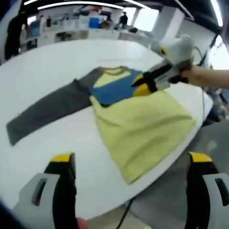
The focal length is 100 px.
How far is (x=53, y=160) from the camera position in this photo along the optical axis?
7.7 centimetres

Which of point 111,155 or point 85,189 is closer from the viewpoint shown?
point 85,189

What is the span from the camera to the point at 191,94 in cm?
48.5

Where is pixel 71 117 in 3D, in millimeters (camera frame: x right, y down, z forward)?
(-118, 9, 263)

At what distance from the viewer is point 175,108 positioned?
356mm

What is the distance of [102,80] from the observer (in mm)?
384

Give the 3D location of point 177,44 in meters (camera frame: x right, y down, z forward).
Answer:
(0.122, -0.144, 0.140)

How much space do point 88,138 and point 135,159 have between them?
12.0 centimetres

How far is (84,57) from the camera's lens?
1.694 ft

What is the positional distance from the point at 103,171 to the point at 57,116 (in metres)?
0.189

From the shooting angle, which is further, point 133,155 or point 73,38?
point 73,38

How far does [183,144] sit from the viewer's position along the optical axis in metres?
0.261

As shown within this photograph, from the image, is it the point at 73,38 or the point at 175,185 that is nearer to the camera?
the point at 175,185

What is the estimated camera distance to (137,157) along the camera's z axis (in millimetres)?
221

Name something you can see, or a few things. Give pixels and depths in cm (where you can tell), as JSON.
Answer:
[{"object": "worktop", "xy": [36, 71]}, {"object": "folded panel", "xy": [117, 88], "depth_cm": 36.6}, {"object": "garment", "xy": [136, 119], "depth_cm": 29.1}]

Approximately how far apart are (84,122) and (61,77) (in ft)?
0.808

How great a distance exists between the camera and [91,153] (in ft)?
0.702

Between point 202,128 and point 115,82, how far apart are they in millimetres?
430
